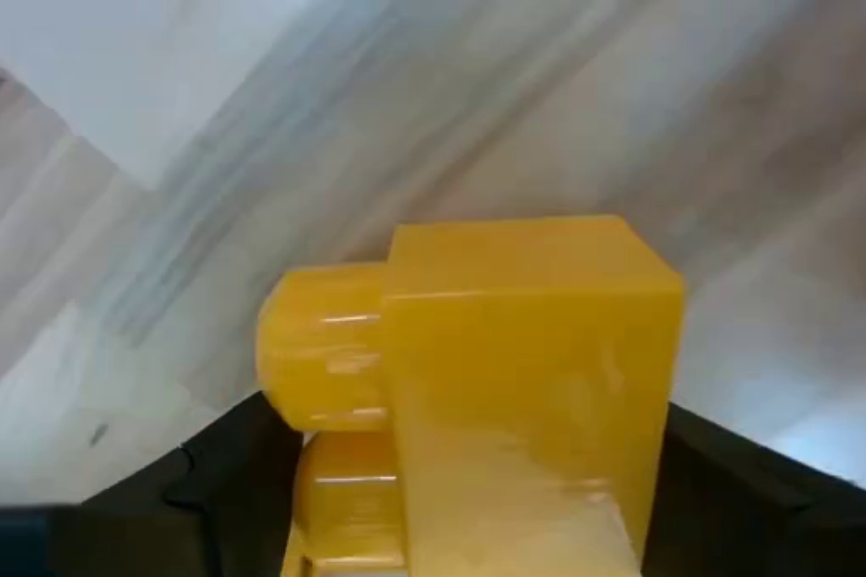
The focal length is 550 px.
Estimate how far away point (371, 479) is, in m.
0.085
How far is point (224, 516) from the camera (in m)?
0.066
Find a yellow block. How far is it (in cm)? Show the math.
Position in the image: (534, 304)
Endpoints: (391, 414), (664, 414)
Size in pixels = 664 - 391 = 273 px
Real size ≈ 3.6 cm
Depth = focal length × real size / size in pixels = 550 × 3.6 / 273 = 7.3 cm
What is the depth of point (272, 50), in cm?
9.0
